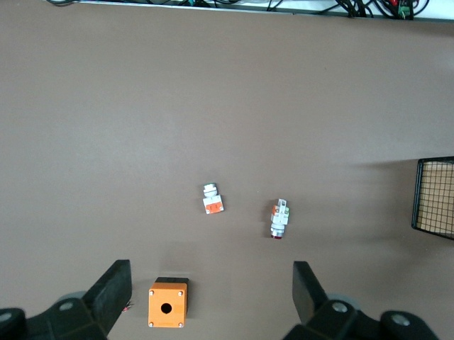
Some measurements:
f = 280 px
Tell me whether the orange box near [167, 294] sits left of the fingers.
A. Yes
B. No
A
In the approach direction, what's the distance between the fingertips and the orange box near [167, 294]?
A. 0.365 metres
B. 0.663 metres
A
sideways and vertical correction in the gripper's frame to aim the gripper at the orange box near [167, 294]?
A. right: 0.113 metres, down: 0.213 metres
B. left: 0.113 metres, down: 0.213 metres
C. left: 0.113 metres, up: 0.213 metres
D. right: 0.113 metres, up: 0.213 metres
B
